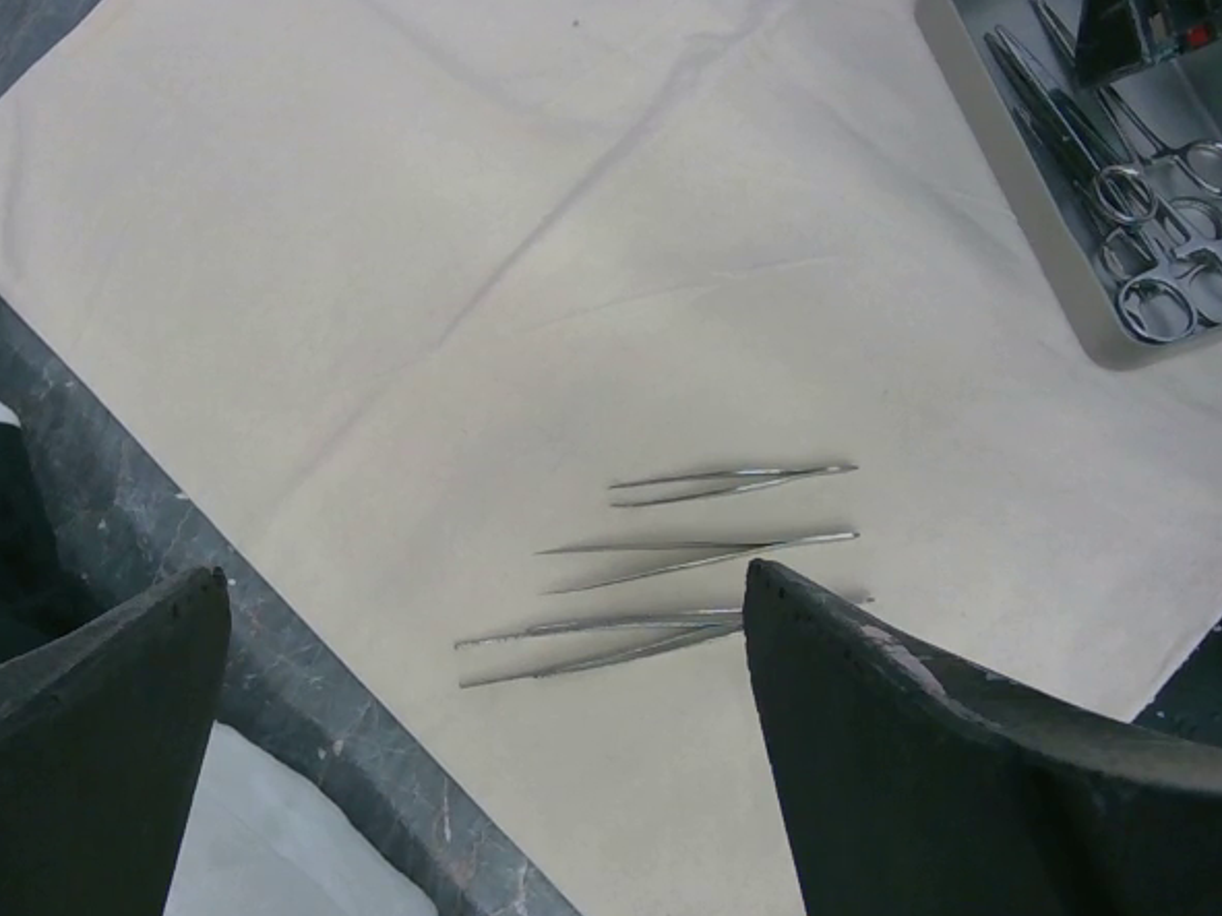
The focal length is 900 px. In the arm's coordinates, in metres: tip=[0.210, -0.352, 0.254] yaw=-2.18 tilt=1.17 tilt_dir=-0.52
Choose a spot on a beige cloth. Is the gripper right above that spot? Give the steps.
Beige cloth: at (464, 245)
Spot straight below the gripper: (597, 668)
Offset right in the image ≈ -0.055 m
Offset up in the image ≈ 0.198 m
Image right, in the arm's axes = (cos(yaw), sin(yaw)) = (cos(-2.18), sin(-2.18)) = (-0.572, -0.820)
Image up, in the arm's axes = (-sin(yaw), cos(yaw)) = (0.820, -0.572)
Move = offset right × image right + offset up × image up = -0.055 × (-0.572, -0.820) + 0.198 × (0.820, -0.572) = (0.194, -0.068) m
New position = tip + move = (0.210, -0.352) + (0.194, -0.068) = (0.404, -0.420) m
Length of the move = √(0.194² + (-0.068)²) = 0.206 m
Lined up (within 0.02 m)? 0.206 ≥ 0.02, so no
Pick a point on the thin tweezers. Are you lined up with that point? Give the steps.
Thin tweezers: at (745, 480)
Spot straight below the gripper: (597, 668)
Offset right in the image ≈ 0.065 m
Offset up in the image ≈ 0.076 m
Image right, in the arm's axes = (cos(yaw), sin(yaw)) = (cos(-2.18), sin(-2.18)) = (-0.572, -0.820)
Image up, in the arm's axes = (-sin(yaw), cos(yaw)) = (0.820, -0.572)
Move = offset right × image right + offset up × image up = 0.065 × (-0.572, -0.820) + 0.076 × (0.820, -0.572) = (0.025, -0.097) m
New position = tip + move = (0.210, -0.352) + (0.025, -0.097) = (0.235, -0.449) m
Length of the move = √(0.025² + (-0.097)²) = 0.100 m
Lined up (within 0.02 m)? 0.100 ≥ 0.02, so no
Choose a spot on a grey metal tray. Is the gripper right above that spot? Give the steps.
Grey metal tray: at (1194, 98)
Spot straight below the gripper: (597, 668)
Offset right in the image ≈ 0.263 m
Offset up in the image ≈ 0.231 m
Image right, in the arm's axes = (cos(yaw), sin(yaw)) = (cos(-2.18), sin(-2.18)) = (-0.572, -0.820)
Image up, in the arm's axes = (-sin(yaw), cos(yaw)) = (0.820, -0.572)
Move = offset right × image right + offset up × image up = 0.263 × (-0.572, -0.820) + 0.231 × (0.820, -0.572) = (0.039, -0.348) m
New position = tip + move = (0.210, -0.352) + (0.039, -0.348) = (0.249, -0.700) m
Length of the move = √(0.039² + (-0.348)²) = 0.350 m
Lined up (within 0.02 m)? 0.350 ≥ 0.02, so no
